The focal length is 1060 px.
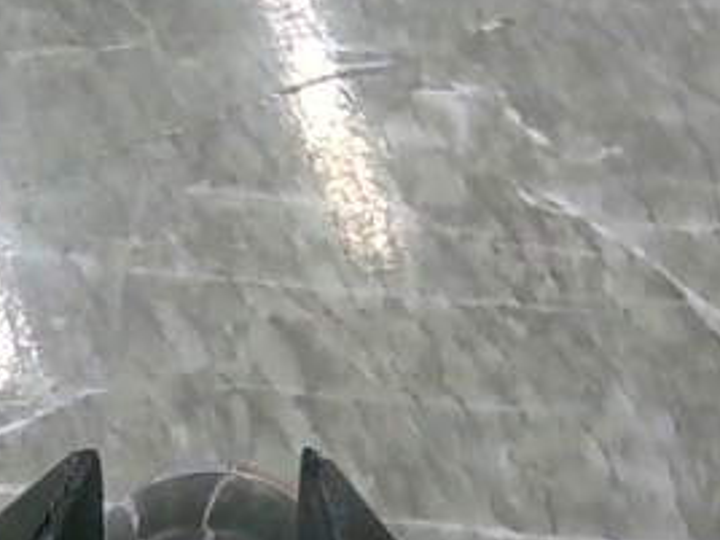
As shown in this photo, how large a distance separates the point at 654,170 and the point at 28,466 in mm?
229

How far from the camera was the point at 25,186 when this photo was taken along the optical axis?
0.352m

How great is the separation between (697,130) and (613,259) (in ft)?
0.170

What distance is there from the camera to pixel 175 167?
356 millimetres

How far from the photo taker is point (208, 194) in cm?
35.5

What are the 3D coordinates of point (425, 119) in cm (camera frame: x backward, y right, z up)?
(-36.4, 2.1, 5.0)

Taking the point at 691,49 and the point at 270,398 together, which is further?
the point at 691,49

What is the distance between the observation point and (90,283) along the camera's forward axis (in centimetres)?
34.8

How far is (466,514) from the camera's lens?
344 mm

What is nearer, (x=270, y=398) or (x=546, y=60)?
(x=270, y=398)

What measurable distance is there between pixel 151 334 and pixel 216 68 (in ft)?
0.306

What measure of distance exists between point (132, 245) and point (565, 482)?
16.2 cm

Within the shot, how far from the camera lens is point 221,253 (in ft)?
1.157

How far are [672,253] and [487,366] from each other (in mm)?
71

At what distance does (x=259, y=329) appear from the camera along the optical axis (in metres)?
0.349

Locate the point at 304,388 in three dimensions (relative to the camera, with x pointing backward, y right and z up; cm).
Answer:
(-34.7, -1.9, -3.9)

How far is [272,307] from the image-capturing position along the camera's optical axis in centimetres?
35.1

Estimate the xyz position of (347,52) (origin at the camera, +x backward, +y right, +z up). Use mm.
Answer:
(-366, -5, 73)

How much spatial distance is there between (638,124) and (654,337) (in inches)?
2.79

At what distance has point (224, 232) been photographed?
35.4 cm

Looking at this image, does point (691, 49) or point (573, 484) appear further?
point (691, 49)
